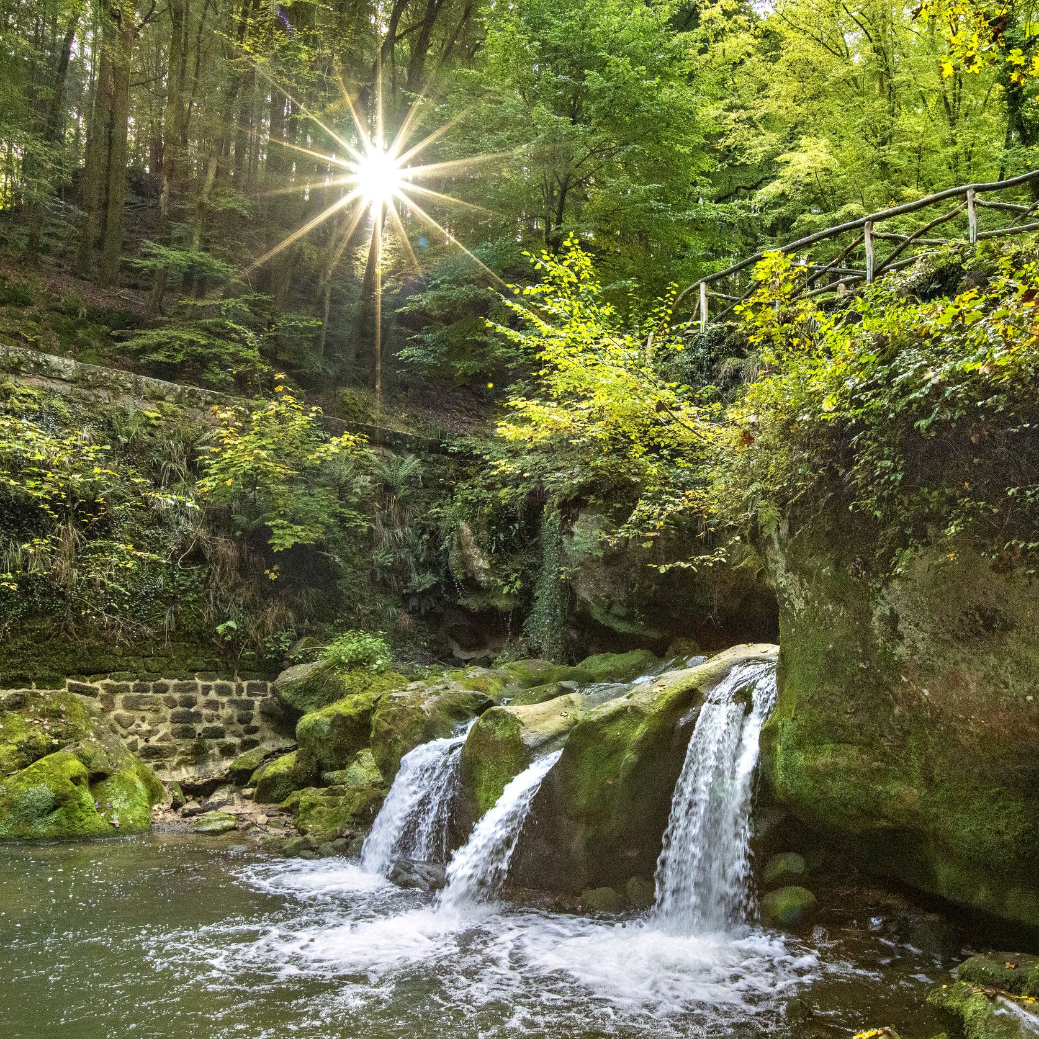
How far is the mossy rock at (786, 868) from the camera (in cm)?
530.5
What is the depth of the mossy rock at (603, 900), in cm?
571.9
